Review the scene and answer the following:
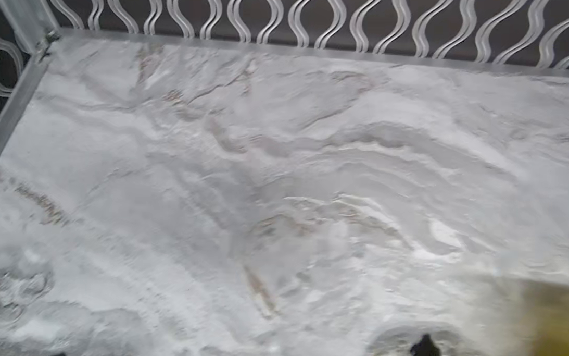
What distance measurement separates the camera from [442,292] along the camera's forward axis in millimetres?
326

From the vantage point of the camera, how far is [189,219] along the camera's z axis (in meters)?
0.343

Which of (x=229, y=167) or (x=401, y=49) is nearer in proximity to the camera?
(x=229, y=167)

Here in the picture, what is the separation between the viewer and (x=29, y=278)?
0.301 metres

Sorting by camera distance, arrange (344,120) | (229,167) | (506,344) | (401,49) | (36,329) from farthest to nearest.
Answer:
1. (401,49)
2. (344,120)
3. (229,167)
4. (506,344)
5. (36,329)

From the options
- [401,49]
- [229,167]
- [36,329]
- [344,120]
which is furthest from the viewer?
[401,49]

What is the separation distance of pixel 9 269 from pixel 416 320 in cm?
37.5

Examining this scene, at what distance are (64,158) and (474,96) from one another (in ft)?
1.606

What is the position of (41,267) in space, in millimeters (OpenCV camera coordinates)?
(-232, 80, 307)

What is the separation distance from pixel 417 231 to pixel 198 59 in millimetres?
330

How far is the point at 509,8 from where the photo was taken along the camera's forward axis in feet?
1.508

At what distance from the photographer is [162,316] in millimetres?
295

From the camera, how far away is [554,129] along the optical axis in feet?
1.431

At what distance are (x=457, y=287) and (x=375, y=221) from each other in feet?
0.288

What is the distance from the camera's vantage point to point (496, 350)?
0.305 metres

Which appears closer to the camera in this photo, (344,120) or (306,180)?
(306,180)

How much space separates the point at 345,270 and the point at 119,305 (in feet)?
0.681

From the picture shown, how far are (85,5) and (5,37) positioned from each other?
11.1 cm

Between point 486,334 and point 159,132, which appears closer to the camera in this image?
point 486,334

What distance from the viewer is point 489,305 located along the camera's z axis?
0.324 m

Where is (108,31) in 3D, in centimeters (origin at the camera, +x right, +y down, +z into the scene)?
(-25.5, -19.8, 48.2)

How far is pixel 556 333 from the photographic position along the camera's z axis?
0.317 m

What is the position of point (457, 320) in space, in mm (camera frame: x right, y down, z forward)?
(146, 115, 315)
